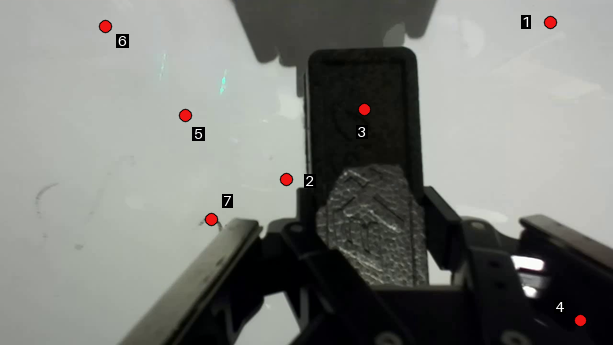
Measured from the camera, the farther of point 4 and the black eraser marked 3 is the black eraser marked 3.
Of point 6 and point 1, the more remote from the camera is point 1.
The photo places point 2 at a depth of 24 centimetres.
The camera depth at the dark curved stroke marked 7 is 23 centimetres.
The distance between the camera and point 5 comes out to 23 centimetres.
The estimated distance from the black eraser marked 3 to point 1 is 23 centimetres.
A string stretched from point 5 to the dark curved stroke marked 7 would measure 7 centimetres.
